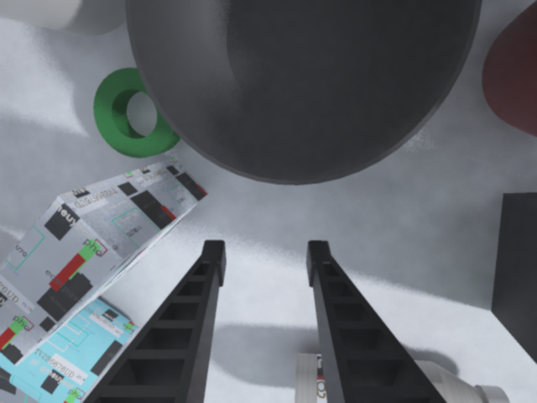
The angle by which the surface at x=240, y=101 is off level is 43°.
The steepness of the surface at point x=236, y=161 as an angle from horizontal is 85°.
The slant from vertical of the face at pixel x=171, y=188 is 0°.
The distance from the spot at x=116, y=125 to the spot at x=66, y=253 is 4.5 in.
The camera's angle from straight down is 17°.
